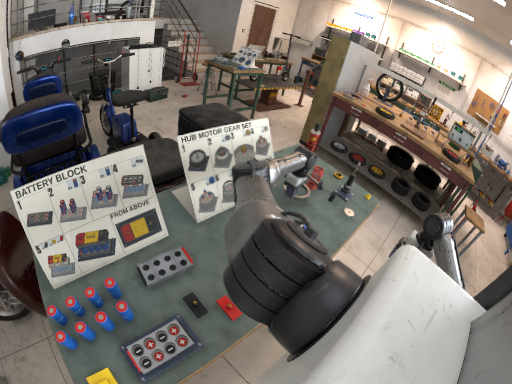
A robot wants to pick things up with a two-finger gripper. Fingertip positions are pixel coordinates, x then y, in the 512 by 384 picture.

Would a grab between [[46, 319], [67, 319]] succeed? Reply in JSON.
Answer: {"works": true}

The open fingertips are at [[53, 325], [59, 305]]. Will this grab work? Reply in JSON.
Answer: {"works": true}

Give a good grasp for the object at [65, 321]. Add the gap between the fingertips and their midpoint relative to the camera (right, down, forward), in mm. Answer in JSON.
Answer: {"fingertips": [[52, 322], [62, 307]], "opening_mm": 53, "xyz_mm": [-507, 315, 399]}

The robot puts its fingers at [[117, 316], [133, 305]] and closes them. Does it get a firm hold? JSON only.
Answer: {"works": true}

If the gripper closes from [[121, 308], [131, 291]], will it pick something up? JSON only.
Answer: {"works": false, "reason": "finger_hits_object"}

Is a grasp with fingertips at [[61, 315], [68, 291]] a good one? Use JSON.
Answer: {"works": false, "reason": "misses"}

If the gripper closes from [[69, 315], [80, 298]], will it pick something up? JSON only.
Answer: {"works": true}

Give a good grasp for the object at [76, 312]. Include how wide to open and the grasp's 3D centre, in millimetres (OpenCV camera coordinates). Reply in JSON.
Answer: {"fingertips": [[69, 313], [81, 299]], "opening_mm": 53, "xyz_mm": [-464, 294, 438]}

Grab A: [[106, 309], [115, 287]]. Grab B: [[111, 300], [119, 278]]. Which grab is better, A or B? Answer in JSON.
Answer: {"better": "B", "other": "finger_hits_object"}

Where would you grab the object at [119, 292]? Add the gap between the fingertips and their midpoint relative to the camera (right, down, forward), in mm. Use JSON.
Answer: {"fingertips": [[105, 292], [121, 283]], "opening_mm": 53, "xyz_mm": [-376, 253, 514]}

